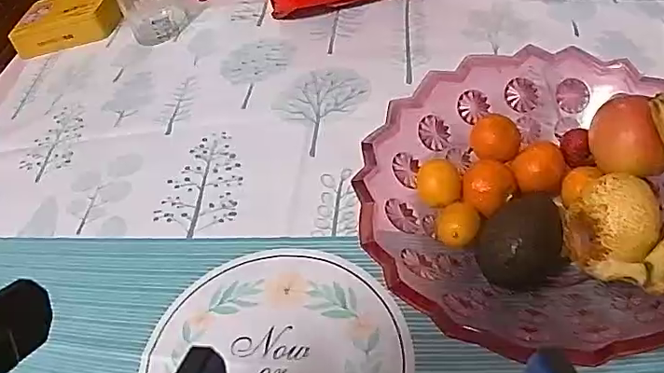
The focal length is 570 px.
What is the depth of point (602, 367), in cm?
34.7
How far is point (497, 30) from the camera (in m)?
0.591
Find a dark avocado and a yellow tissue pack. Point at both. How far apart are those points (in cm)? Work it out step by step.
Dark avocado: pixel (520, 243), depth ≈ 35.8 cm
Yellow tissue pack: pixel (80, 17), depth ≈ 70.6 cm
Gap across the image ≈ 59.4 cm
Depth gap = 70.6 - 35.8 = 34.8 cm
Total distance = √(gap across the image² + depth gap²) = √(59.4² + 34.8²) = 68.8 cm
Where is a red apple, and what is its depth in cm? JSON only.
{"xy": [624, 134], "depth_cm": 36.8}
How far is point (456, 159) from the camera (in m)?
0.445
